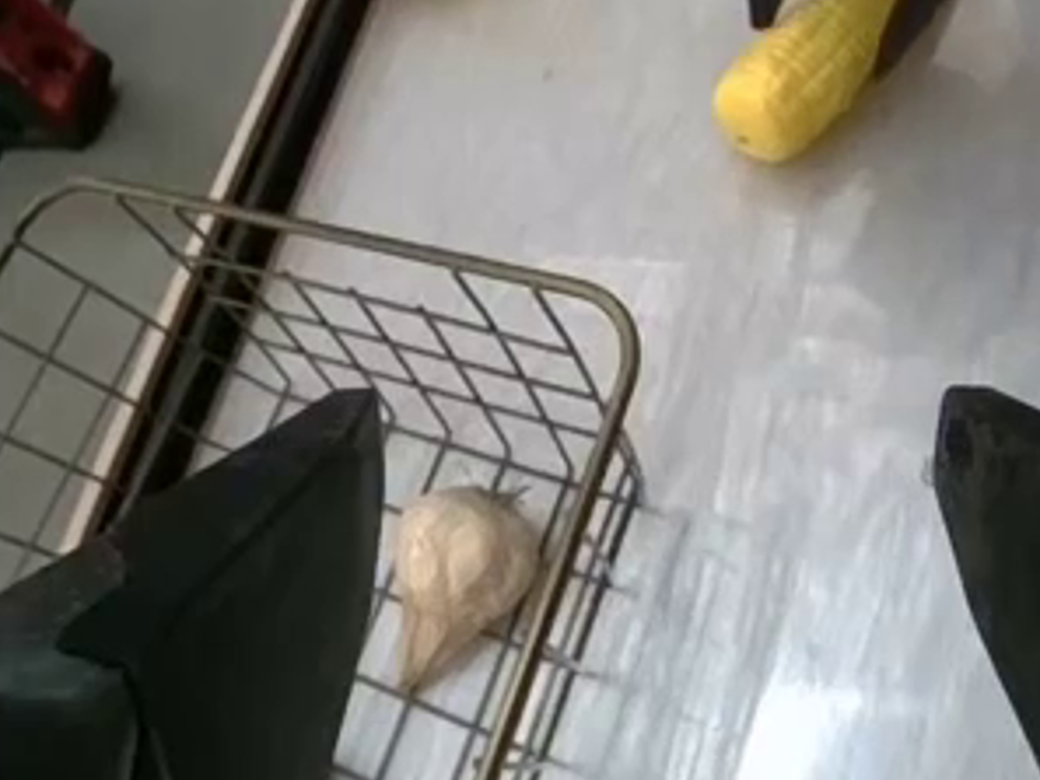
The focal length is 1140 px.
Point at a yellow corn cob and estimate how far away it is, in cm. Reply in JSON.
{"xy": [796, 78], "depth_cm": 40.0}
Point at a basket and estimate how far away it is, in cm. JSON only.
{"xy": [197, 309], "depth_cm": 48.7}
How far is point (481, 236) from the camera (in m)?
0.462
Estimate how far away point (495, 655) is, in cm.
37.9
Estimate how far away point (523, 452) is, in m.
0.411
